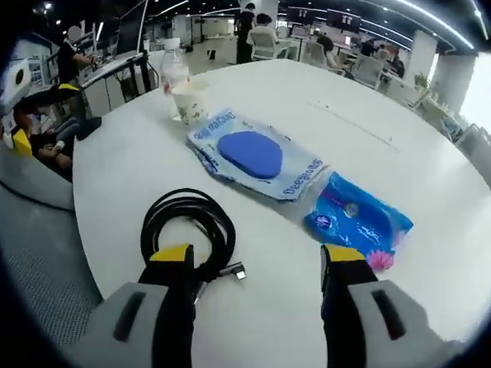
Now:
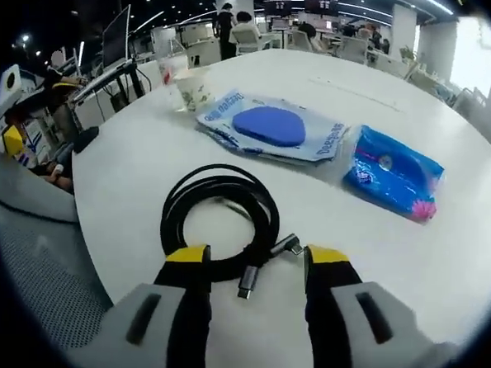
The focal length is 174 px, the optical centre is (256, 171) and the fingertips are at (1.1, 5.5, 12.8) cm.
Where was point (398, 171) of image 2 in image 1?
[364, 220]
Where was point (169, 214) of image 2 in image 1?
[148, 225]
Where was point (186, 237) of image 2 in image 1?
[160, 246]
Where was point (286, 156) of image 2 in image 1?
[255, 190]
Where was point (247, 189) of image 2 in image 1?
[212, 215]
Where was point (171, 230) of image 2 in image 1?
[148, 238]
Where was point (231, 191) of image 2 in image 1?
[199, 214]
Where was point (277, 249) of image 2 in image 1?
[225, 271]
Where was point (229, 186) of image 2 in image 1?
[199, 210]
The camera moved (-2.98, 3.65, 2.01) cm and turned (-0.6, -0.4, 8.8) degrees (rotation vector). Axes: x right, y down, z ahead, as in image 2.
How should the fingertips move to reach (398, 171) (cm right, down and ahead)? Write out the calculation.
In image 1: (364, 220)
Lens distortion: too large to triangulate
Estimated depth: about 15.2 cm
Right of the camera: about 16.5 cm
Down from the camera: about -0.1 cm
Offset = (right, down, depth) - fingertips = (16.5, -0.1, 15.2) - (1.1, 5.5, 12.8) = (15.4, -5.6, 2.4) cm
Between the fingers? no
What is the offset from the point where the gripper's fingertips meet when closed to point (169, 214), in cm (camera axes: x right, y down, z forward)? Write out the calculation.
In image 1: (148, 225)
Lens distortion: too large to triangulate
Estimated depth: about 14.8 cm
Right of the camera: about -8.3 cm
Down from the camera: about 4.1 cm
Offset = (right, down, depth) - fingertips = (-8.3, 4.1, 14.8) - (1.1, 5.5, 12.8) = (-9.4, -1.4, 2.0) cm
Between the fingers? no
